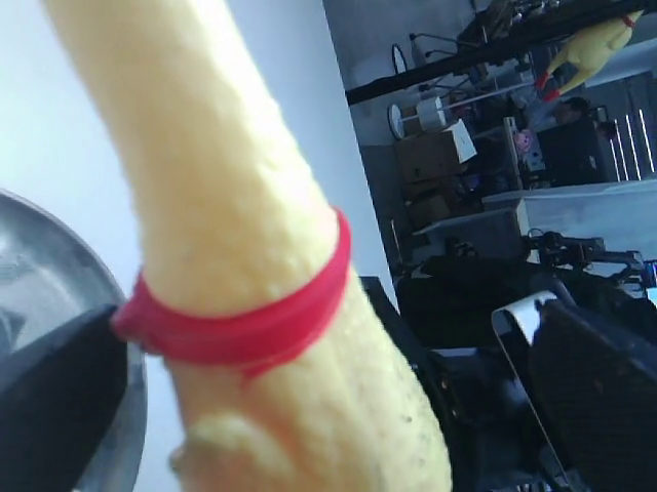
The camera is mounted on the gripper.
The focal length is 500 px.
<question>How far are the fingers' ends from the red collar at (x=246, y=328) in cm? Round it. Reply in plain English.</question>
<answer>Around 4 centimeters, I'd say.</answer>
